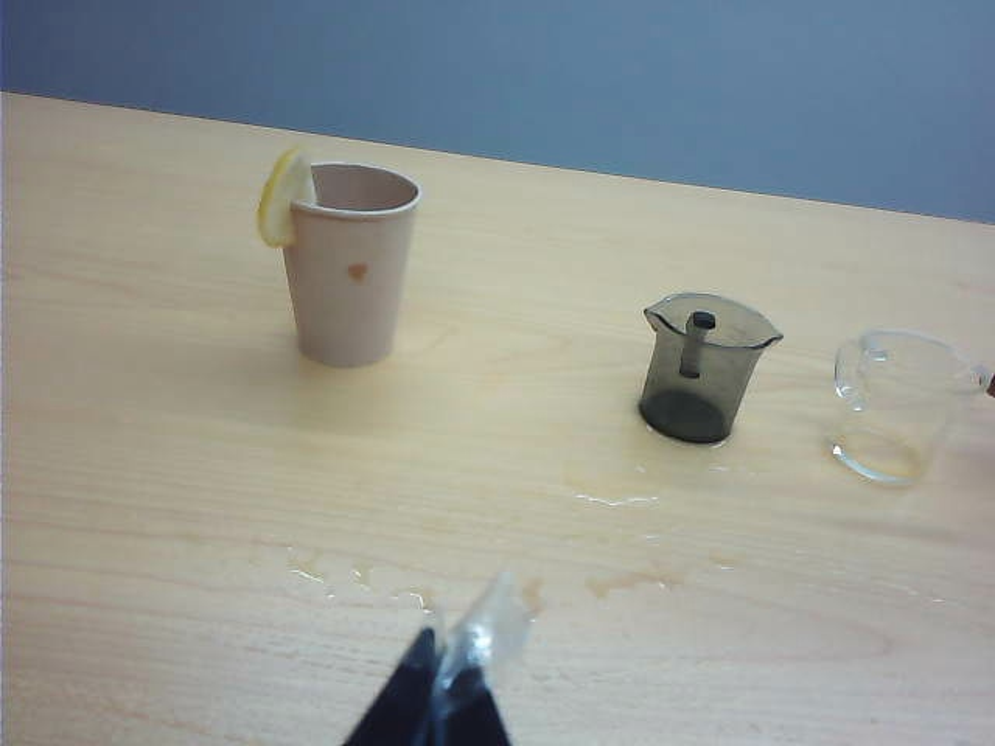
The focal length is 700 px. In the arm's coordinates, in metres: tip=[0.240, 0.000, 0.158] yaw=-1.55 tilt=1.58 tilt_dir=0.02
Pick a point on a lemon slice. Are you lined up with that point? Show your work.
Lemon slice: at (285, 199)
Going straight down, the gripper lands: below the picture
Error right in the picture ≈ -0.095 m
Error up in the picture ≈ 0.254 m
Picture right, in the arm's axes = (cos(yaw), sin(yaw)) = (cos(-1.55), sin(-1.55)) = (0.021, -1.000)
Picture up, in the arm's axes = (-sin(yaw), cos(yaw)) = (1.000, 0.021)
Move = error right · picture right + error up · picture up = -0.095 · (0.021, -1.000) + 0.254 · (1.000, 0.021) = (0.252, 0.100) m
Goal = tip + move = (0.240, 0.000) + (0.252, 0.100) = (0.492, 0.100) m
Distance to move = √(0.252² + 0.100²) = 0.271 m
Lined up (within 0.02 m)? 0.271 ≥ 0.02, so no
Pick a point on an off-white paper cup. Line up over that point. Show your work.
Off-white paper cup: at (350, 264)
Going straight down, the gripper lands: below the picture
Error right in the picture ≈ -0.069 m
Error up in the picture ≈ 0.264 m
Picture right, in the arm's axes = (cos(yaw), sin(yaw)) = (cos(-1.55), sin(-1.55)) = (0.021, -1.000)
Picture up, in the arm's axes = (-sin(yaw), cos(yaw)) = (1.000, 0.021)
Move = error right · picture right + error up · picture up = -0.069 · (0.021, -1.000) + 0.264 · (1.000, 0.021) = (0.263, 0.075) m
Goal = tip + move = (0.240, 0.000) + (0.263, 0.075) = (0.503, 0.075) m
Distance to move = √(0.263² + 0.075²) = 0.273 m
Lined up before the move (within 0.02 m)? 0.273 ≥ 0.02, so no
